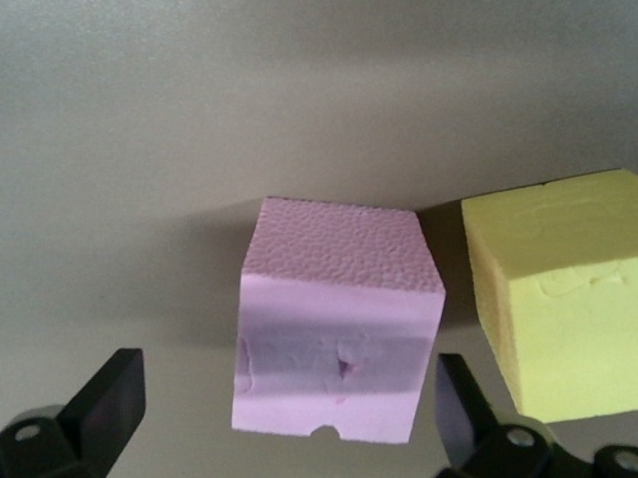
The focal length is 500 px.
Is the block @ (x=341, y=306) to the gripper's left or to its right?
Right, as far as I can tell.
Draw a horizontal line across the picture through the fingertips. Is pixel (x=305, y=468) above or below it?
In the picture, pixel (x=305, y=468) is below the fingertips.
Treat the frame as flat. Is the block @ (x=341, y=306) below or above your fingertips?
In the frame, the block @ (x=341, y=306) is above the fingertips.
